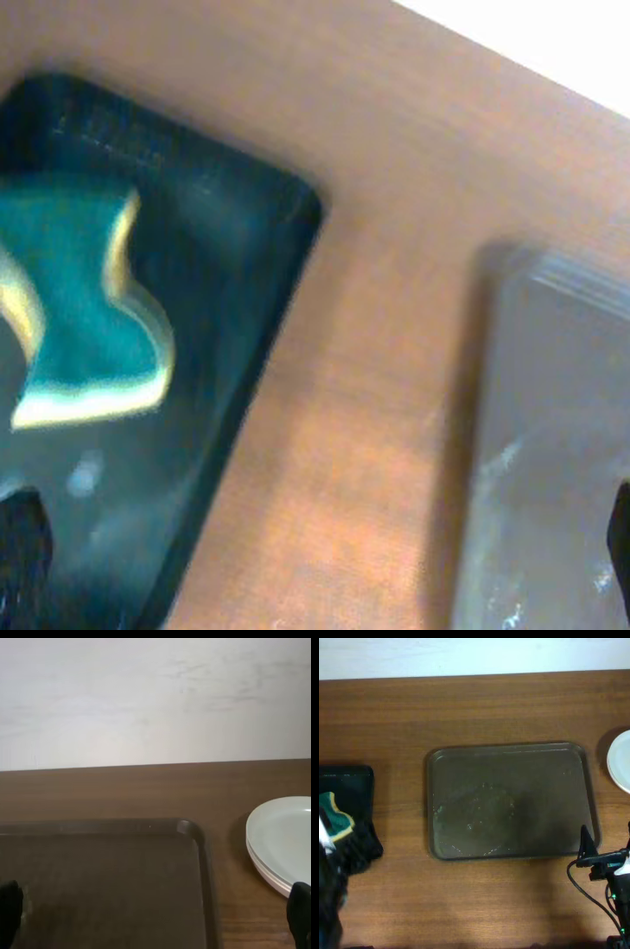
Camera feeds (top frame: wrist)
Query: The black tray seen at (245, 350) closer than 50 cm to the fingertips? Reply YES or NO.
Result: YES
